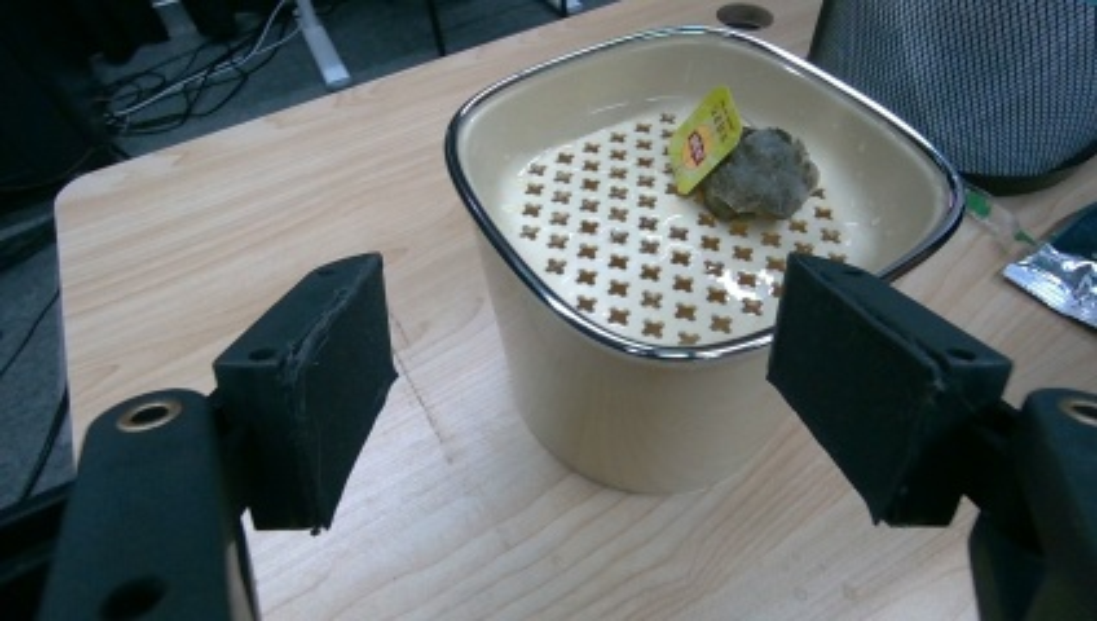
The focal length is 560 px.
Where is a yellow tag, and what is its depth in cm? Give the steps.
Position in the image: (707, 122)
Edge pixels: (673, 168), (733, 108)
Size in pixels = sqrt((733 - 673)^2 + (168 - 108)^2) = 85 px
Physical size: about 2.9 cm
Distance from the camera = focal length * physical size / size in pixels = 560 * 2.9 / 85 = 19.1 cm
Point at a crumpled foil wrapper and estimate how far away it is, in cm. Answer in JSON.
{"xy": [1062, 278], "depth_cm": 29.8}
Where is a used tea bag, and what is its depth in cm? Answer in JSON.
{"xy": [761, 172], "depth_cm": 18.3}
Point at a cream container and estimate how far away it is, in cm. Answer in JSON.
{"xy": [580, 337], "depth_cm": 14.4}
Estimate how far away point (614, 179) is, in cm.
21.2
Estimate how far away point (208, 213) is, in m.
0.360
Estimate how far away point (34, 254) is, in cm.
124.6
